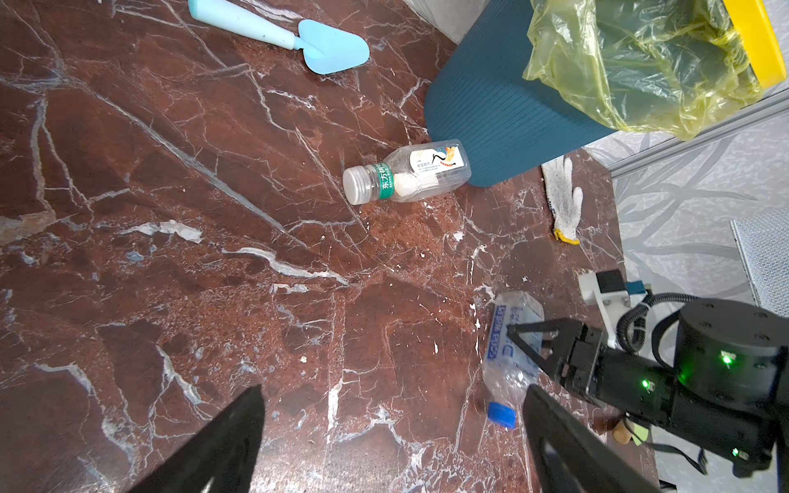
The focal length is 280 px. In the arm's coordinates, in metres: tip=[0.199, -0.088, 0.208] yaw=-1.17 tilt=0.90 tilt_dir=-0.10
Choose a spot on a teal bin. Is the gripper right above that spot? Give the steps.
Teal bin: at (491, 107)
Where the gripper would land: (279, 361)
Error right in the image ≈ 0.198 m
Error up in the image ≈ 0.272 m
Image right, in the arm's axes = (cos(yaw), sin(yaw)) = (cos(-1.17), sin(-1.17)) = (0.390, -0.921)
Image up, in the arm's axes = (-sin(yaw), cos(yaw)) = (0.921, 0.390)
Move = error right × image right + error up × image up = 0.198 × (0.390, -0.921) + 0.272 × (0.921, 0.390) = (0.328, -0.076) m
Goal = tip + move = (0.199, -0.088) + (0.328, -0.076) = (0.527, -0.164) m
Distance to move = √(0.328² + (-0.076)²) = 0.337 m
Lined up (within 0.02 m)? 0.337 ≥ 0.02, so no
